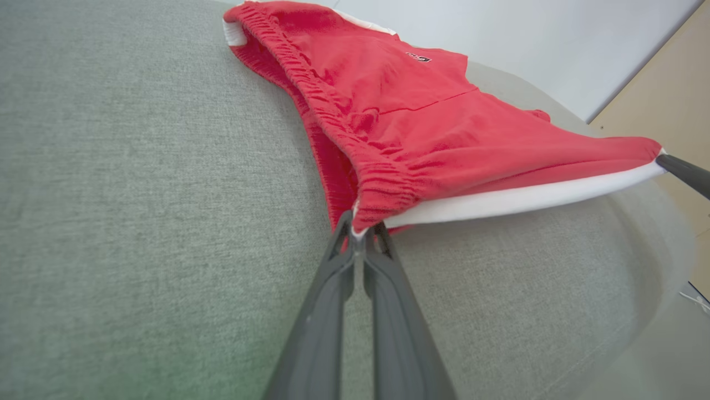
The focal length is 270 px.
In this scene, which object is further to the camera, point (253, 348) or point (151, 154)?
point (151, 154)

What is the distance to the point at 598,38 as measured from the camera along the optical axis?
0.826 meters

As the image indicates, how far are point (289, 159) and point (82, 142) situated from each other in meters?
0.090

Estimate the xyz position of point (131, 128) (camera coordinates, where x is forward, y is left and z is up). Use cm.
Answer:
(12.6, 10.5, 3.0)

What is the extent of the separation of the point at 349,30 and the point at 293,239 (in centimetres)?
23.5

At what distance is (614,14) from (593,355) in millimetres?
1123

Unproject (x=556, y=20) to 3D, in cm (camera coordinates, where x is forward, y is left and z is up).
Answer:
(71.9, -56.6, 47.5)

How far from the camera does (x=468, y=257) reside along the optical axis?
154mm

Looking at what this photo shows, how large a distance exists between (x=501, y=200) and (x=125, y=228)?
172 millimetres

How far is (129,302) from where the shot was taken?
89 millimetres

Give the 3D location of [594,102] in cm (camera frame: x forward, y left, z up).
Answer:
(109.2, -102.0, 37.4)

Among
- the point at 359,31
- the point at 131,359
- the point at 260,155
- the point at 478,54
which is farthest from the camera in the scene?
the point at 478,54

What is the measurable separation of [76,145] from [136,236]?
2.11 inches

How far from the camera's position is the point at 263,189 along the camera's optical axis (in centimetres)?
13.1

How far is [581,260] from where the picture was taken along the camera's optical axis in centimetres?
19.0

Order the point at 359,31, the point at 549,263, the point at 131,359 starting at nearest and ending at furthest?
the point at 131,359, the point at 549,263, the point at 359,31

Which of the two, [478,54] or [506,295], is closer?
[506,295]

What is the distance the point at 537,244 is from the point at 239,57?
243mm

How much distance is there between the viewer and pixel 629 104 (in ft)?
3.630

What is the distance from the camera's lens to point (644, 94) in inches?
42.28

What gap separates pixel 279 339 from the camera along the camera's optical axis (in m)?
0.099

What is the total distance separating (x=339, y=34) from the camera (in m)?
0.259

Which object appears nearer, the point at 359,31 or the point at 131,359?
the point at 131,359
